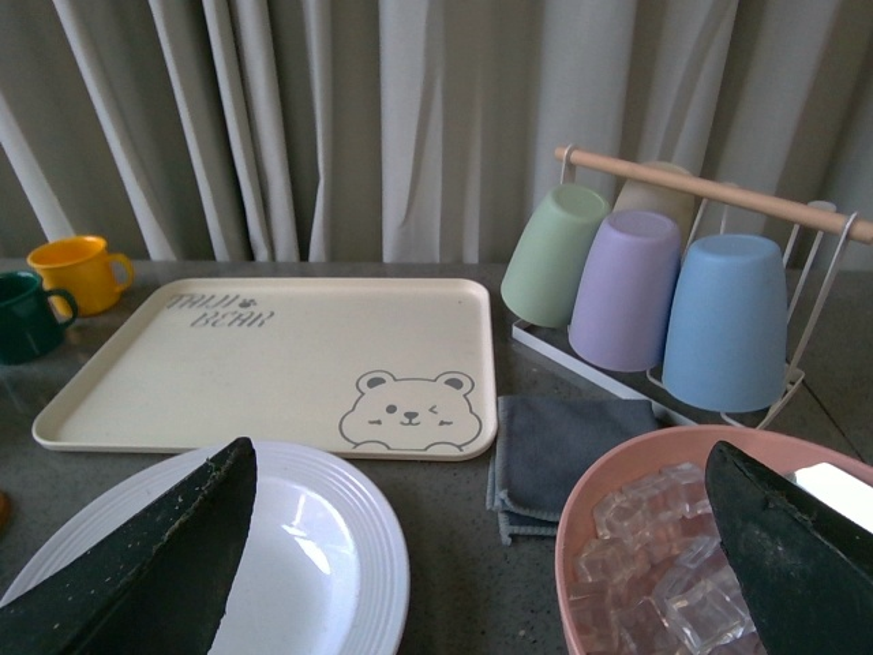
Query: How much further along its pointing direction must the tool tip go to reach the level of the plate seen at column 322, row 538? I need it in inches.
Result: 6.1
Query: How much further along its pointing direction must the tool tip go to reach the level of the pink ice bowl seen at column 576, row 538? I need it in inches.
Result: 4.1
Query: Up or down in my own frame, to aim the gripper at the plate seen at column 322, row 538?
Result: down
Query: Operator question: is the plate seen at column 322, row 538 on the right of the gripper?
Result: No
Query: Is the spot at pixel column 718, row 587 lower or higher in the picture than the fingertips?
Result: Lower
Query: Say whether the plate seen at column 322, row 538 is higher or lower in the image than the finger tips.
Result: Lower
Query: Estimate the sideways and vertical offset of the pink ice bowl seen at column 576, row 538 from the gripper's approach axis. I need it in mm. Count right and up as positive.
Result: [+61, -151]
